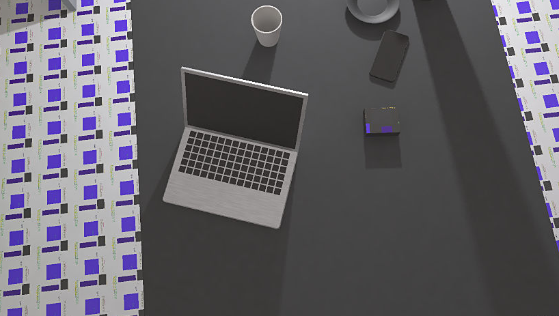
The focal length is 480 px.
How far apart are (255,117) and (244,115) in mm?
29

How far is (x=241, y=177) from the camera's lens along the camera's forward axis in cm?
119.4

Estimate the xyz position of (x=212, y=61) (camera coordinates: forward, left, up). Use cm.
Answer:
(129.3, 18.2, 26.3)

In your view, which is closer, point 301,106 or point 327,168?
point 301,106

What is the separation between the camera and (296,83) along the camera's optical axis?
1.270 m

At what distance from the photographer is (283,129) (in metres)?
1.162

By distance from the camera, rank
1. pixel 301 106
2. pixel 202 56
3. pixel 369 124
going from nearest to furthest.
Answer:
1. pixel 301 106
2. pixel 369 124
3. pixel 202 56

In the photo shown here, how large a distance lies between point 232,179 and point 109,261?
96.2cm

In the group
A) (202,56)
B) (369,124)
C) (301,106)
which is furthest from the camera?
(202,56)

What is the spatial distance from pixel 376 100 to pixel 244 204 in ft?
1.436

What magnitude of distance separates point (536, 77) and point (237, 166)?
1.524 meters

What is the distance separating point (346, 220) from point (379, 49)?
469 mm

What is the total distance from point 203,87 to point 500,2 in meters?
1.646

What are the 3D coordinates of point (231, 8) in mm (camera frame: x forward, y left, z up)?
(1333, 135, 418)

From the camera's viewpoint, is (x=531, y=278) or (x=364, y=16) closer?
(x=531, y=278)

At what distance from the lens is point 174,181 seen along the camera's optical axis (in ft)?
3.927

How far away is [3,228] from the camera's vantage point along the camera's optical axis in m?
1.939

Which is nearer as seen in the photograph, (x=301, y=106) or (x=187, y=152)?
(x=301, y=106)

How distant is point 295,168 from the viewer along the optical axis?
1210 mm

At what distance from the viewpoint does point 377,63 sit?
127.0 cm

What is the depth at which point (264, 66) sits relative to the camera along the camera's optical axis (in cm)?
128.5

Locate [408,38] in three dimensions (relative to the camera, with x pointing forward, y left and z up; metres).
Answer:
(1.287, -0.347, 0.322)

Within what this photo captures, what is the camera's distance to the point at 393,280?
113.4 cm
